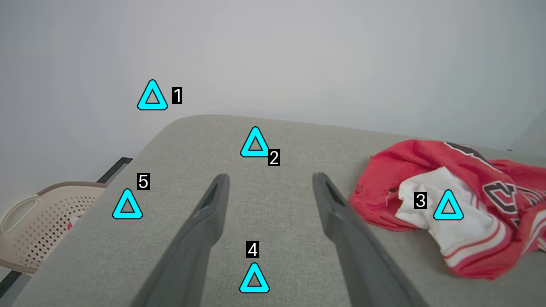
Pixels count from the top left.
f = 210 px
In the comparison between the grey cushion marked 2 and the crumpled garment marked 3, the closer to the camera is the crumpled garment.
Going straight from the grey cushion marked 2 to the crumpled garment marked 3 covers 29cm.
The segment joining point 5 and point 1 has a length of 44cm.
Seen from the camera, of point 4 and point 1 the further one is point 1.
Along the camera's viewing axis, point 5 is 28cm out.
